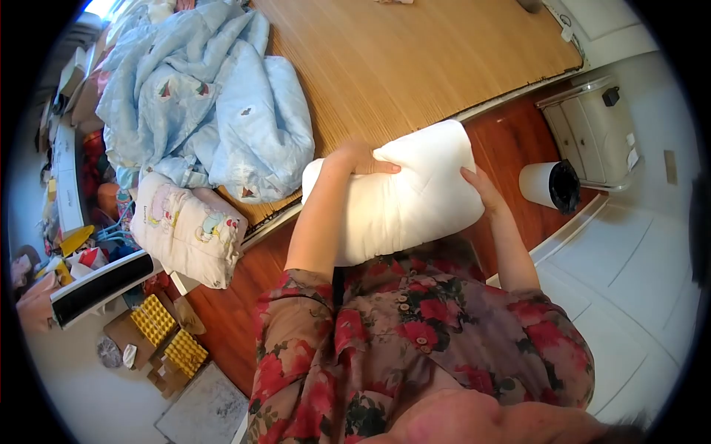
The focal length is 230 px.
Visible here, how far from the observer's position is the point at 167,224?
45.5cm

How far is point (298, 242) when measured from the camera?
0.32 meters

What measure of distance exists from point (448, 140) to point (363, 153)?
0.16 m

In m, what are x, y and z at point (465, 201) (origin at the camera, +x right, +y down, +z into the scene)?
(0.202, -0.055, 0.394)

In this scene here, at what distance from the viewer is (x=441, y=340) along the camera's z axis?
226mm

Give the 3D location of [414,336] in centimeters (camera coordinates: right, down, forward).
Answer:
(6.6, 12.5, 24.4)

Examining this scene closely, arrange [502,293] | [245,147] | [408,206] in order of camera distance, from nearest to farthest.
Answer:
1. [502,293]
2. [408,206]
3. [245,147]

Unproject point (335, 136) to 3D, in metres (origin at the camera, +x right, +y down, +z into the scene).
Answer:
(-0.063, -0.254, 0.574)

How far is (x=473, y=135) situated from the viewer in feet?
3.05

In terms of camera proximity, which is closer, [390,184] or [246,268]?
[390,184]

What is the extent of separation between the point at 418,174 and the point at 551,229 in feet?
4.06

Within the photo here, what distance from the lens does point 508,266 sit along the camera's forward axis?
0.37 metres

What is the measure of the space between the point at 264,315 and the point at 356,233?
0.21m

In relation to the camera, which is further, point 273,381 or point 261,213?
point 261,213

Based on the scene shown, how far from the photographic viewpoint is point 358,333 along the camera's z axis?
0.26 m

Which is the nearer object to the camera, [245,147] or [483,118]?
[245,147]

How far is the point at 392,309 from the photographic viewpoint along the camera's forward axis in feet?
0.98

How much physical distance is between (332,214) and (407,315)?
0.18 meters

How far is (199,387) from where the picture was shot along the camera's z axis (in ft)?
3.65

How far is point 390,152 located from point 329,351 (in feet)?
1.16

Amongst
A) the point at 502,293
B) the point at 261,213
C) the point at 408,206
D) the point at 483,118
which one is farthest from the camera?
the point at 483,118

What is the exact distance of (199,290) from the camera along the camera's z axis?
3.945ft

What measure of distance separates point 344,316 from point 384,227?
17.7 cm
